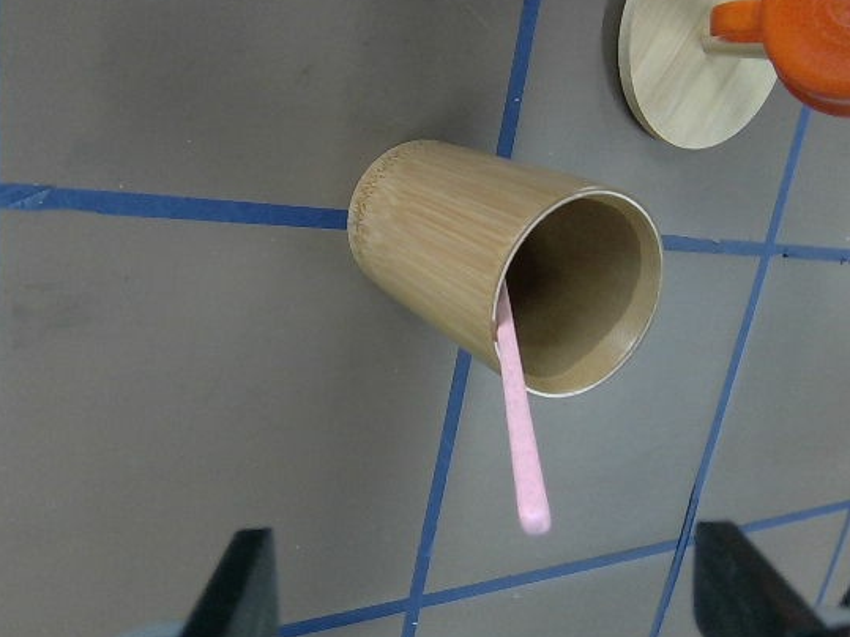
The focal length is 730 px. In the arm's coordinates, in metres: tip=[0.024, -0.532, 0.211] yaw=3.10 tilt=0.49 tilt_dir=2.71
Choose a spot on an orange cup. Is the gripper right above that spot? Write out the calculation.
Orange cup: at (838, 19)
Spot straight below the gripper: (249, 297)
Gap right in the image ≈ 0.189 m
Gap up in the image ≈ 0.117 m
Image right, in the arm's axes = (cos(yaw), sin(yaw)) = (cos(3.10), sin(3.10)) = (-0.999, 0.042)
Image up, in the arm's axes = (-sin(yaw), cos(yaw)) = (-0.042, -0.999)
Move = gap right × image right + gap up × image up = 0.189 × (-0.999, 0.042) + 0.117 × (-0.042, -0.999) = (-0.194, -0.109) m
New position = tip + move = (0.024, -0.532) + (-0.194, -0.109) = (-0.170, -0.641) m
Length of the move = √((-0.194)² + (-0.109)²) = 0.223 m
Lined up (within 0.02 m)? 0.223 ≥ 0.02, so no
